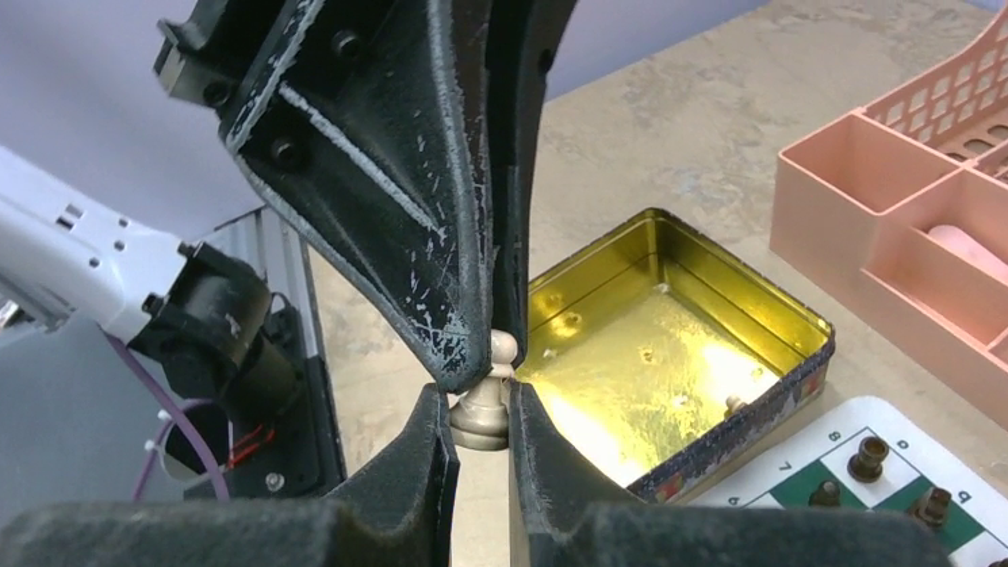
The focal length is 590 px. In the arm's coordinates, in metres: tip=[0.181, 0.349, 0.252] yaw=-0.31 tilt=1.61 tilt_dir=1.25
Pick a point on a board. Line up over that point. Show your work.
Board: at (989, 533)
Where the gripper would land: (482, 394)
Offset right in the picture ≈ 0.202 m
Offset up in the picture ≈ 0.031 m (measured in the arm's xy plane; from this camera angle, the point appears below the landing spot)
Picture right, in the arm's axes = (cos(yaw), sin(yaw)) = (cos(-0.31), sin(-0.31)) = (0.952, -0.305)
Picture up, in the arm's axes = (-sin(yaw), cos(yaw)) = (0.305, 0.952)
Move = offset right × picture right + offset up × picture up = 0.202 × (0.952, -0.305) + 0.031 × (0.305, 0.952) = (0.202, -0.032) m
Goal = tip + move = (0.181, 0.349) + (0.202, -0.032) = (0.383, 0.317) m
Distance to move = √(0.202² + (-0.032)²) = 0.205 m
Lined up to begin with (within 0.02 m)? 0.205 ≥ 0.02, so no
